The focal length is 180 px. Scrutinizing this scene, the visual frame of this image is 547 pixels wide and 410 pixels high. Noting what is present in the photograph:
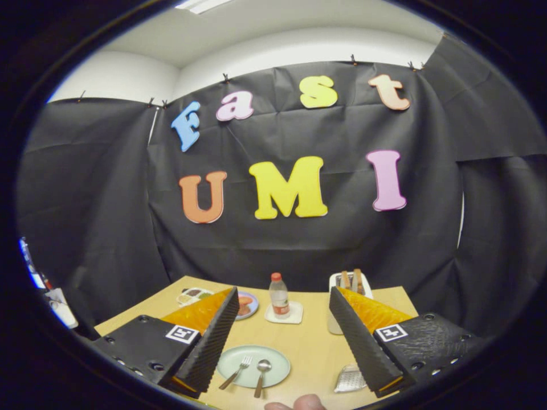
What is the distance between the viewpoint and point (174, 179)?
102.4cm

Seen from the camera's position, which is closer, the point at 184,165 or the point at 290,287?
the point at 290,287

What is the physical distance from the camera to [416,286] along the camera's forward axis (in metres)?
0.638

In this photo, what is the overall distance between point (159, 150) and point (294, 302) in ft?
4.309

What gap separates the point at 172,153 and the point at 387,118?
4.194 ft

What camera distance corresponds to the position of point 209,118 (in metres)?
0.963

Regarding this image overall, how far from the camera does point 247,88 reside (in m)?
0.892

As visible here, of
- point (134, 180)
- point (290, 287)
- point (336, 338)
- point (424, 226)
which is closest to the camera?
point (336, 338)

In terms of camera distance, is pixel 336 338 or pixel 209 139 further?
pixel 209 139

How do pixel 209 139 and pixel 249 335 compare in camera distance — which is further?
pixel 209 139

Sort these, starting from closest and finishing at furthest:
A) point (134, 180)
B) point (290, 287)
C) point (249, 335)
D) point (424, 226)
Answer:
point (249, 335) → point (424, 226) → point (290, 287) → point (134, 180)

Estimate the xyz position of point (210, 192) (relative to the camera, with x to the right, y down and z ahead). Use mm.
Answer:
(-340, -76, 949)

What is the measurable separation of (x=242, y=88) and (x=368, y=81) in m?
0.751

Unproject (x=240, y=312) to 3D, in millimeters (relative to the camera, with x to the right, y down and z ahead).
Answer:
(-133, 455, 562)

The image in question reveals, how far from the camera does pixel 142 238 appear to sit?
0.932m

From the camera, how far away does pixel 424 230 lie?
0.631 m

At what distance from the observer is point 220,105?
94.3 cm

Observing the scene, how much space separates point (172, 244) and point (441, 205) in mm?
1521

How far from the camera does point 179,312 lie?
0.090 meters

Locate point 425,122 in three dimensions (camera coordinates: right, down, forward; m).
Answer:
(0.758, -0.497, 0.585)

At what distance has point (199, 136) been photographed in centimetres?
98.0

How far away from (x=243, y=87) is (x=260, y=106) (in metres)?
0.257

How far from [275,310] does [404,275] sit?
66.2 cm
